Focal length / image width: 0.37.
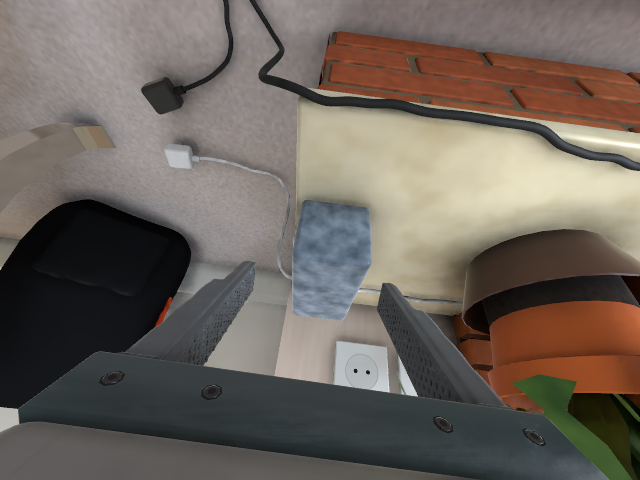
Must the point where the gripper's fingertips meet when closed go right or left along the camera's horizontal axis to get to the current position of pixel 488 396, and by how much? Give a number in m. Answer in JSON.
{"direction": "right", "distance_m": 0.063}

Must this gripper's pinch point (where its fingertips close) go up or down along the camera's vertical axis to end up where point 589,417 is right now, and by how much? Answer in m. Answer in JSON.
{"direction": "down", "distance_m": 0.106}

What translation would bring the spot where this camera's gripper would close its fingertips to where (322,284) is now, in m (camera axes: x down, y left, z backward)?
(0.007, -0.004, -0.048)

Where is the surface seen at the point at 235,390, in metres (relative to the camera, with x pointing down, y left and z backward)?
(0.038, 0.021, -0.064)

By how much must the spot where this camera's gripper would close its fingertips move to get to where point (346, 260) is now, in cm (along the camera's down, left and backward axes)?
(-2.0, -2.4, -1.2)

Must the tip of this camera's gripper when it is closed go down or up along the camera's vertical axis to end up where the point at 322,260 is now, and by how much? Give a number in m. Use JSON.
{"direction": "up", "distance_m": 0.020}

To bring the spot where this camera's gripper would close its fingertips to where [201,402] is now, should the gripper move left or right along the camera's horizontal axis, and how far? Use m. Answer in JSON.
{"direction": "left", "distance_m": 0.026}

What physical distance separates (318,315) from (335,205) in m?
0.149

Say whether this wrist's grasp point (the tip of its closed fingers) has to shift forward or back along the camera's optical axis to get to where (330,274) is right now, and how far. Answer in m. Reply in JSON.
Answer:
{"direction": "forward", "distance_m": 0.030}

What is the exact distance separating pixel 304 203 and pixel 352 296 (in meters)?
0.109

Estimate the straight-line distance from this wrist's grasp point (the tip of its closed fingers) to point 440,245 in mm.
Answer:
173

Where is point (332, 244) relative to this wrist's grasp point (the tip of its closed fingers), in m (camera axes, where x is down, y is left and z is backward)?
(-0.033, -0.013, -0.019)

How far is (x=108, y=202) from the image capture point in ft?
2.111

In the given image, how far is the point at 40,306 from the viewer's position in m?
0.499

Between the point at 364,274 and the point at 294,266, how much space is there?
0.208 feet

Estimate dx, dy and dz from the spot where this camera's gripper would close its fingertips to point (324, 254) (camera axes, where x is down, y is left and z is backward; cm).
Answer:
(-2.5, -0.6, -1.2)

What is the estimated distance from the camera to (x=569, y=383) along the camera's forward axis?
0.131 m

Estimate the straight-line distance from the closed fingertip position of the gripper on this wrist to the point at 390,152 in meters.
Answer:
0.123

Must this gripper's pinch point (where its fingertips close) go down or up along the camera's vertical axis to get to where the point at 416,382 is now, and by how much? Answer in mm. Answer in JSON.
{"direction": "down", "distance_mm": 32}

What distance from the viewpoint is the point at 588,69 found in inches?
12.29
